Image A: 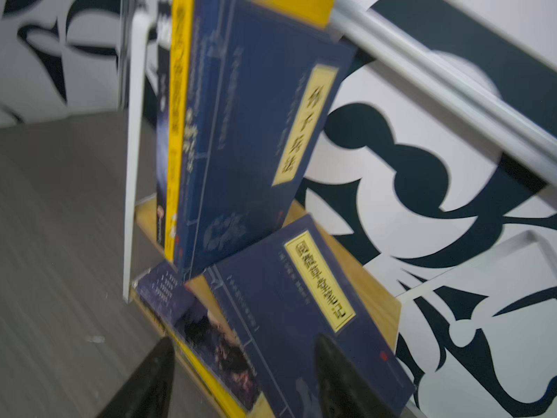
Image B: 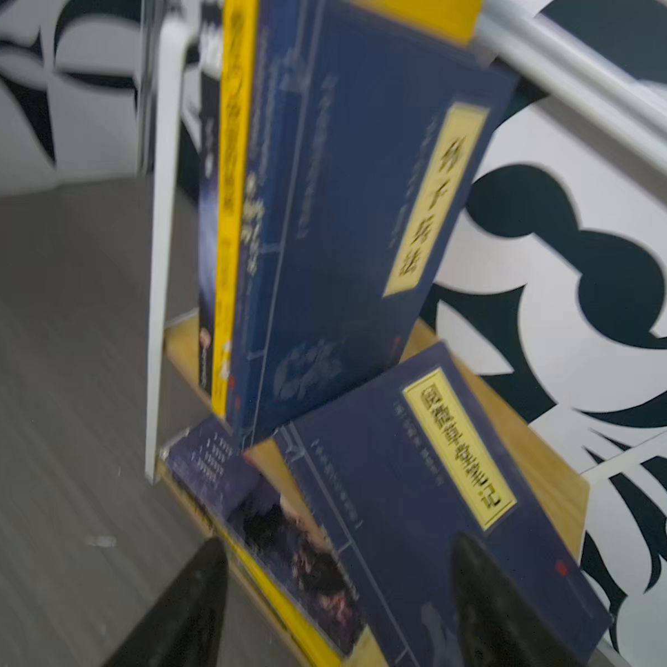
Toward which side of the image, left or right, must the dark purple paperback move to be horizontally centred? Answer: right
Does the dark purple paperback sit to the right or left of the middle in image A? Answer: left
